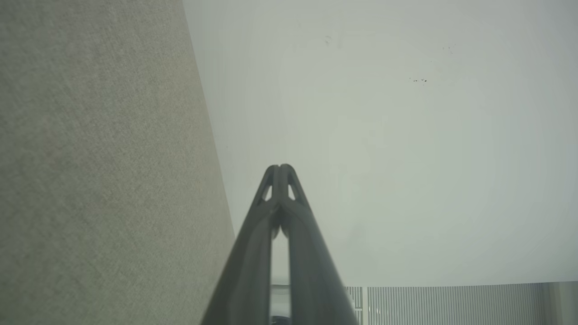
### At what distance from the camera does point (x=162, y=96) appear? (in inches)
9.3 inches

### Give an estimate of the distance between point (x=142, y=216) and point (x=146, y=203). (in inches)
0.5 inches

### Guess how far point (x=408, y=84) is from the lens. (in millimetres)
542 millimetres

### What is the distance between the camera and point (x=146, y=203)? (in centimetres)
21.1 centimetres

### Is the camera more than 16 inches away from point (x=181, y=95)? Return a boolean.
False

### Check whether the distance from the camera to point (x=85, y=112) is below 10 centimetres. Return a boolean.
False

